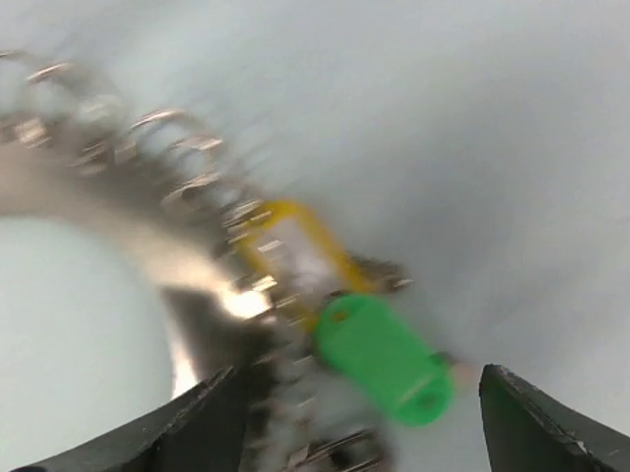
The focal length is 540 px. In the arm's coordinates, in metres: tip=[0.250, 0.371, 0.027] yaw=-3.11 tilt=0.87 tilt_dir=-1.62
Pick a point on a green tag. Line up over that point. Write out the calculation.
Green tag: pixel (360, 336)
Going straight down, the gripper lands at: (361, 372)
Gap right in the image ≈ 0.000 m
Gap up in the image ≈ 0.011 m
Image right, in the arm's axes = (cos(yaw), sin(yaw)) = (cos(-3.11), sin(-3.11)) = (-1.000, -0.032)
Image up, in the arm's axes = (-sin(yaw), cos(yaw)) = (0.032, -1.000)
Move = gap right · image right + gap up · image up = 0.000 · (-1.000, -0.032) + 0.011 · (0.032, -1.000) = (0.000, -0.011) m
Target = tip + move = (0.250, 0.371) + (0.000, -0.011) = (0.250, 0.360) m
Length of the move = √(0.000² + (-0.011)²) = 0.011 m
Lined up already (within 0.02 m)? 0.011 < 0.02, so yes
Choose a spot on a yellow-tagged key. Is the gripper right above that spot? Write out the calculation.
Yellow-tagged key: pixel (284, 240)
Going straight down, the gripper lands at: (361, 372)
Gap right in the image ≈ -0.022 m
Gap up in the image ≈ 0.040 m
Image right, in the arm's axes = (cos(yaw), sin(yaw)) = (cos(-3.11), sin(-3.11)) = (-1.000, -0.032)
Image up, in the arm's axes = (-sin(yaw), cos(yaw)) = (0.032, -1.000)
Move = gap right · image right + gap up · image up = -0.022 · (-1.000, -0.032) + 0.040 · (0.032, -1.000) = (0.023, -0.039) m
Target = tip + move = (0.250, 0.371) + (0.023, -0.039) = (0.273, 0.332) m
Length of the move = √(0.023² + (-0.039)²) = 0.045 m
Lined up (within 0.02 m)? 0.045 ≥ 0.02, so no
